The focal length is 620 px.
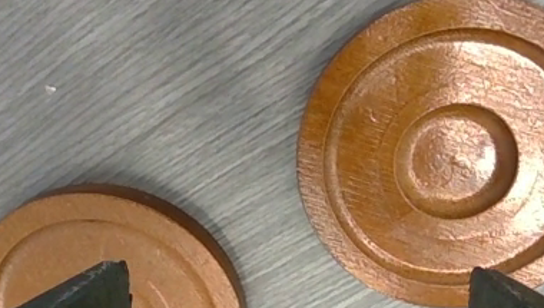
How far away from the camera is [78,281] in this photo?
0.126 m

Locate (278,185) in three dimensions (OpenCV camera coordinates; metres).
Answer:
(0.003, 0.012, 0.225)

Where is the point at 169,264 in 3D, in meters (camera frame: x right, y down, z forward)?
(-0.037, 0.041, 0.229)

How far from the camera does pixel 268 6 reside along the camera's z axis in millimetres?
209

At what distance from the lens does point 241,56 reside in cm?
21.4

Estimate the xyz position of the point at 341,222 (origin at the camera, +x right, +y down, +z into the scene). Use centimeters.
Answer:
(2.5, 2.4, 21.6)

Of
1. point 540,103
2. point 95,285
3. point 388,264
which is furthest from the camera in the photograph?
point 388,264

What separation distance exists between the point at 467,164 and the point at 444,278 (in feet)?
0.139

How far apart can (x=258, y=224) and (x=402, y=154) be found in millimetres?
60

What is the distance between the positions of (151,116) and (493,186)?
122 mm

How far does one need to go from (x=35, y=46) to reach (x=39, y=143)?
35mm

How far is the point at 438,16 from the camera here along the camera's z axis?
0.193 m

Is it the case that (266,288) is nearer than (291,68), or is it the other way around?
(291,68)

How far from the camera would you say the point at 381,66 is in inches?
7.88

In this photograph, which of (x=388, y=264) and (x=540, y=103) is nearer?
(x=540, y=103)

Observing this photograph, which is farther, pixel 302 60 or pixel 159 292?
pixel 159 292

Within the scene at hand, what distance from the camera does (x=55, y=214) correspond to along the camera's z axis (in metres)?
0.226

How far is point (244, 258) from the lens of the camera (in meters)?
0.234

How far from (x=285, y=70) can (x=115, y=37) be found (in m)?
0.059

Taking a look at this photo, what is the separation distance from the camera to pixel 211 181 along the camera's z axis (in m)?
0.227

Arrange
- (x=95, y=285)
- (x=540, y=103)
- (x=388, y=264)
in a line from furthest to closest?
(x=388, y=264) > (x=540, y=103) > (x=95, y=285)

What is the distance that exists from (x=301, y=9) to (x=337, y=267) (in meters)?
0.094

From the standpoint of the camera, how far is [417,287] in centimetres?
21.8
